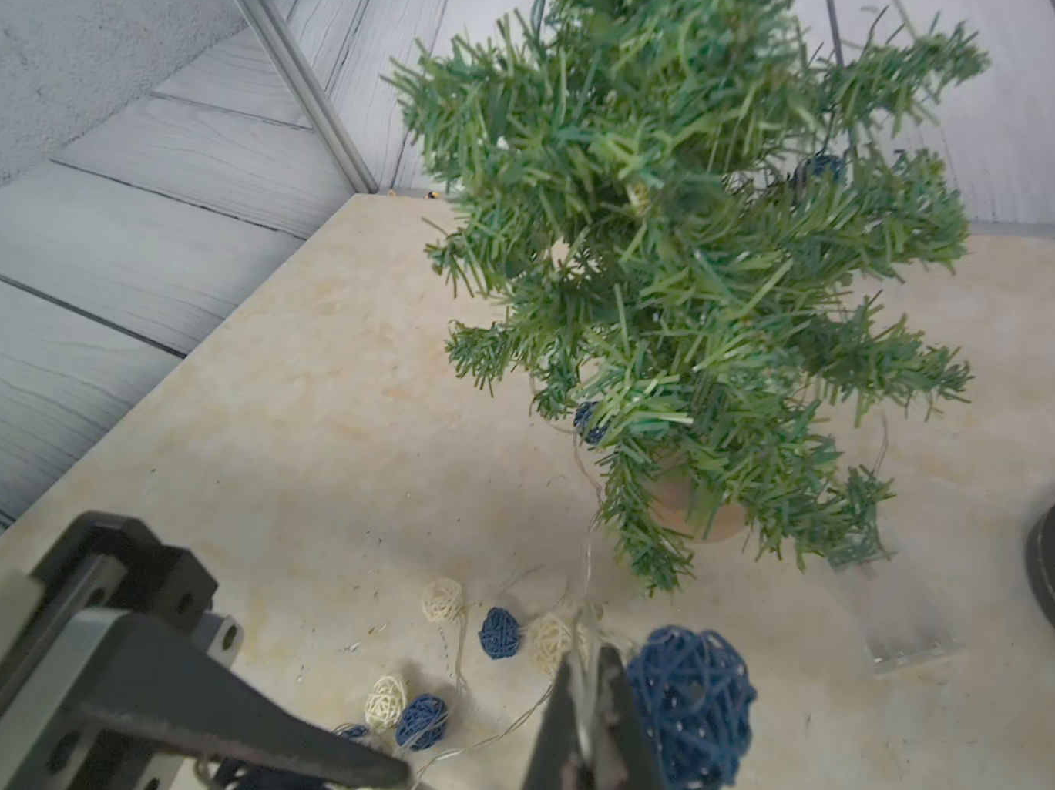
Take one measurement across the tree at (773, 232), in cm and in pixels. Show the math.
Actual span ≈ 20.7 cm
Opposite edges: (452, 232), (965, 232)
Span in pixels = 965 − 452 = 513 px
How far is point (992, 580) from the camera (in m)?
0.313
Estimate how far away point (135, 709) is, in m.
0.112
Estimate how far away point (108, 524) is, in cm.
13.6
